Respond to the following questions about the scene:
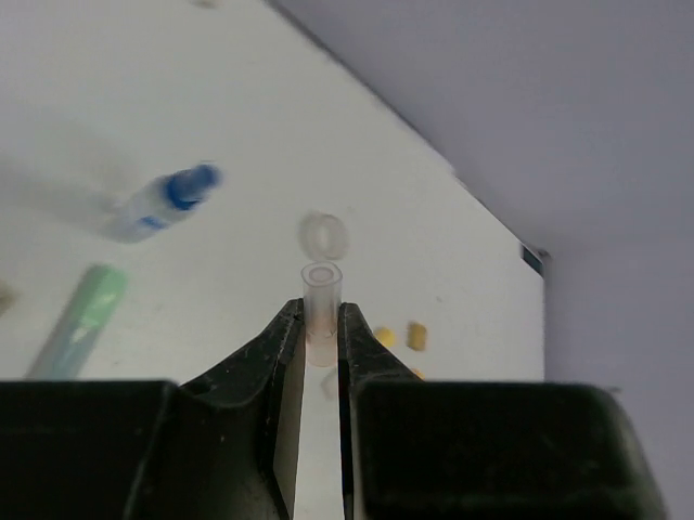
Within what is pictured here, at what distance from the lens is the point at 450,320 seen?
624 millimetres

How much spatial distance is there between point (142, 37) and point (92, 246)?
0.18 m

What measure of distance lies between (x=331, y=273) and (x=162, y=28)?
34.2cm

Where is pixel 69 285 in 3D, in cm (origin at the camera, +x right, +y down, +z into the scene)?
(-18.6, 1.5, 29.3)

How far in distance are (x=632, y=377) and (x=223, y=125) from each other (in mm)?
861

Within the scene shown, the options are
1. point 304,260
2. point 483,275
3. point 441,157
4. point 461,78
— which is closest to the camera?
point 304,260

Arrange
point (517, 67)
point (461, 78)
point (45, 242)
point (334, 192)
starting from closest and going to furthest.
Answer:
point (45, 242)
point (334, 192)
point (517, 67)
point (461, 78)

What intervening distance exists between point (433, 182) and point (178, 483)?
0.63 m

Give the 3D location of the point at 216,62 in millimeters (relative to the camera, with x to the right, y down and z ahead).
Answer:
(-115, -189, 397)

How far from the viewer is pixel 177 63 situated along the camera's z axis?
1.209 feet

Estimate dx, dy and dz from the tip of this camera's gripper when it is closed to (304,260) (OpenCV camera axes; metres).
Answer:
(-0.031, -0.020, 0.294)

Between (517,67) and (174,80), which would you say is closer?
(174,80)

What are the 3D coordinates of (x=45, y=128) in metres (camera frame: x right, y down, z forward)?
(-0.205, -0.095, 0.293)

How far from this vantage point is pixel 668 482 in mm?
715

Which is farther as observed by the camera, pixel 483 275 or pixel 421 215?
pixel 483 275

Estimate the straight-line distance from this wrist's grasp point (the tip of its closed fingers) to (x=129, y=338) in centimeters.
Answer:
22.8

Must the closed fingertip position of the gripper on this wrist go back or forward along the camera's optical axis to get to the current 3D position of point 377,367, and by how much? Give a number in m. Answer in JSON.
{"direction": "back", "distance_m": 0.062}

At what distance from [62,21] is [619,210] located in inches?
32.34

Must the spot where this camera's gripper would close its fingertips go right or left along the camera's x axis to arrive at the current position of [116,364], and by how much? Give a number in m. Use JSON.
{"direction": "left", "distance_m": 0.156}

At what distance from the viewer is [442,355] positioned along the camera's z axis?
599 millimetres

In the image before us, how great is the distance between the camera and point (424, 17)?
488 mm

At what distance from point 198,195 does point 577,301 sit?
36.09 inches

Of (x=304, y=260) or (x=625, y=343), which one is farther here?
(x=625, y=343)

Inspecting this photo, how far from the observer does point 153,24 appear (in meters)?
0.36

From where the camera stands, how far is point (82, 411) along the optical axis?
3.3 centimetres

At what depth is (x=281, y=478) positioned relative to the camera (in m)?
0.08

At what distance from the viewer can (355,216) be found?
50.5 cm
